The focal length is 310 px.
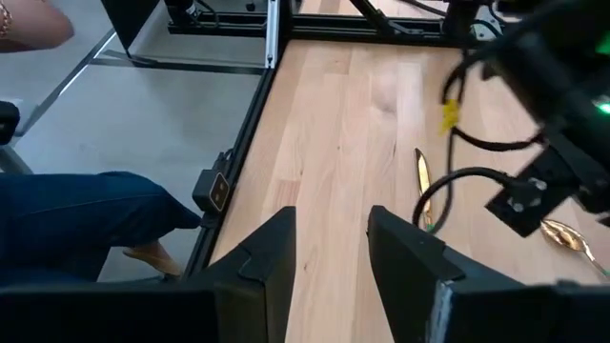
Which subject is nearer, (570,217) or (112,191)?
(570,217)

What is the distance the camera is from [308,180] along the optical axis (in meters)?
0.472

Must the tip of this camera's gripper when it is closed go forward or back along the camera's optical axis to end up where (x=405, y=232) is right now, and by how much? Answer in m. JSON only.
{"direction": "back", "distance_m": 0.026}

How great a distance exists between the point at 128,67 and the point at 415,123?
2.230 m

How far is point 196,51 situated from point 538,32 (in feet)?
7.558

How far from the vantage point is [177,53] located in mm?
2178

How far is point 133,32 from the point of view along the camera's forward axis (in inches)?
87.95

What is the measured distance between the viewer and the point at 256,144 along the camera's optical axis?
0.522m

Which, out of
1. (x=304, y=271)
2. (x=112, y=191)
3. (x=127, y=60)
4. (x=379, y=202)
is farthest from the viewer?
(x=127, y=60)

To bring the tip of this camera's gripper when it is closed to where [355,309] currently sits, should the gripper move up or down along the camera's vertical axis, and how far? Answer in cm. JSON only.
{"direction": "down", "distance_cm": 14.3}

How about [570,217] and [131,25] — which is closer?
[570,217]

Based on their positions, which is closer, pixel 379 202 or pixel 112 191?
pixel 379 202

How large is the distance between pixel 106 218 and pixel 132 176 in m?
0.135

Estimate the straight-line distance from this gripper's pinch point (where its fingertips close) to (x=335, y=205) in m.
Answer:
0.338

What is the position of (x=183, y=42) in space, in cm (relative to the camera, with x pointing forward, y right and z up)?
(225.3, -88.3, 93.0)

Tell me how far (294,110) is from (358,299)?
1.096 feet

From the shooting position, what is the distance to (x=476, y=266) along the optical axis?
0.216 ft

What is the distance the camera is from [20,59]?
226.0 cm

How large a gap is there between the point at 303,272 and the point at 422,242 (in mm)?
334

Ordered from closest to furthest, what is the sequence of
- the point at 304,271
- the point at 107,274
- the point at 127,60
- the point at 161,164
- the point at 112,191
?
1. the point at 304,271
2. the point at 112,191
3. the point at 107,274
4. the point at 161,164
5. the point at 127,60

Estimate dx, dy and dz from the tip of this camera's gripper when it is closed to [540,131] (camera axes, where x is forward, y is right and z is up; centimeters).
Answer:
(10.0, 14.9, 4.5)

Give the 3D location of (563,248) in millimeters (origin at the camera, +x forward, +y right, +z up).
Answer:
(389, 324, -97)

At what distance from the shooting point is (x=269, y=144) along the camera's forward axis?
52.0cm

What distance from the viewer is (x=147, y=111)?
6.104 feet

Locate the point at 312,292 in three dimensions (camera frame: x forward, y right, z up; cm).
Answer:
(37.6, 0.8, -14.8)

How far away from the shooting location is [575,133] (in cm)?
19.4

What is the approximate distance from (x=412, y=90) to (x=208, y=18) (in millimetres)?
502
